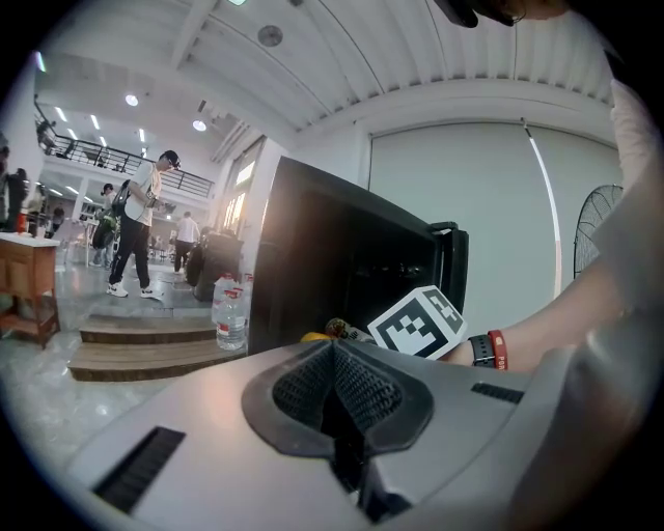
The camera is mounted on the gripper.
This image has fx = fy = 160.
**camera to the spot at <446, 196> distance pls
Round it.**
I'd say 1.2 meters.

**What's the range from the camera to the spot at <451, 156>? Round it.**
Looks like 1.2 meters.

**What's the distance from my viewpoint to the spot at <400, 160>? Round it.**
It's roughly 1.5 meters from the lens.

**How far does the spot at <229, 247> lie from the point of view of this shot? Round it.**
Its depth is about 1.9 meters.

**If I'm looking through this camera, how far away is the spot at <270, 320>? Round it.**
Roughly 0.2 meters.

**Checking: how far is the spot at <224, 278> from my camera right now? Round it.**
The depth is 1.5 meters.

